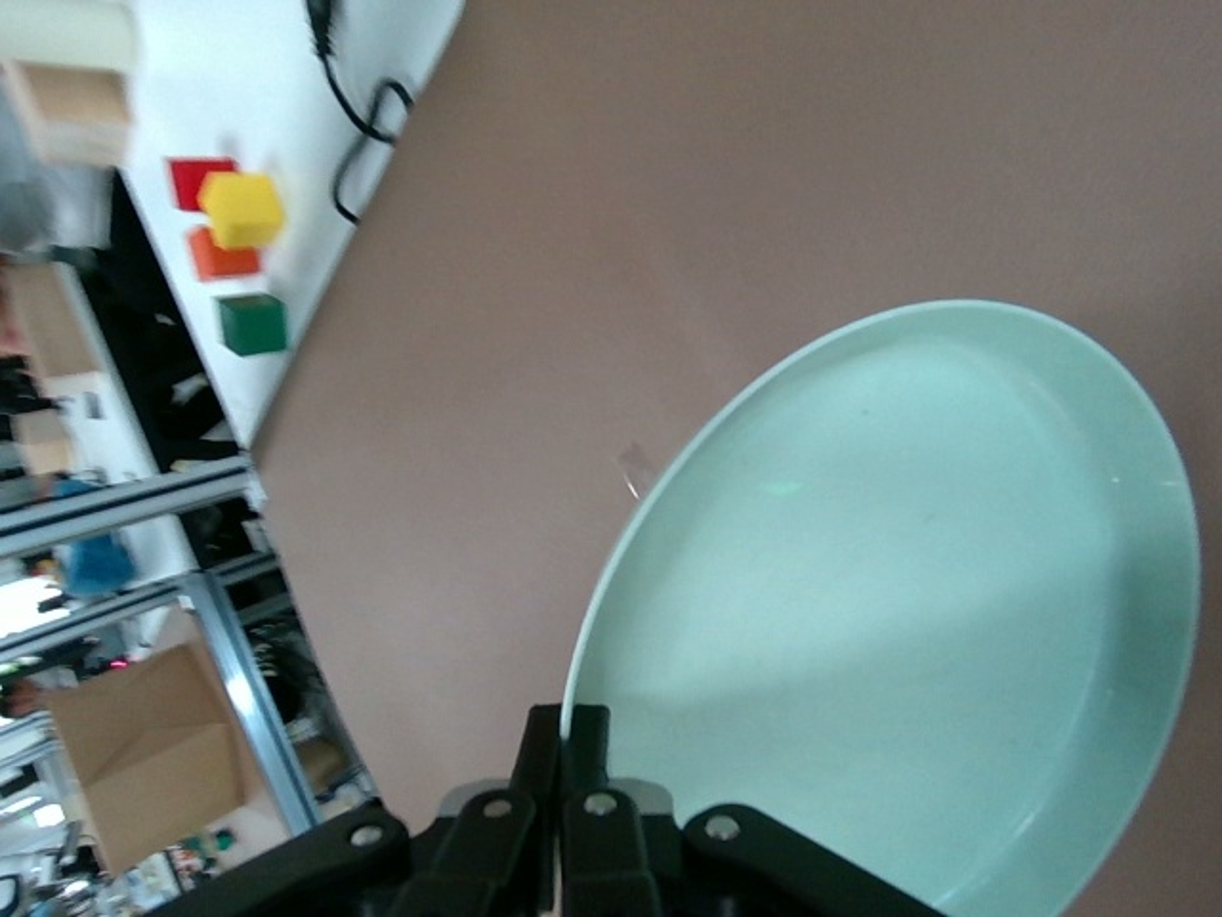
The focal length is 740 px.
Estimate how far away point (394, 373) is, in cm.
58.7
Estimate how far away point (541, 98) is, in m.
0.391
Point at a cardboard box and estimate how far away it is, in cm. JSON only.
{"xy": [153, 757], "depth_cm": 144.3}
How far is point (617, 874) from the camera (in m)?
0.093
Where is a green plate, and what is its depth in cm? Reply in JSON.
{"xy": [900, 595], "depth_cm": 17.3}
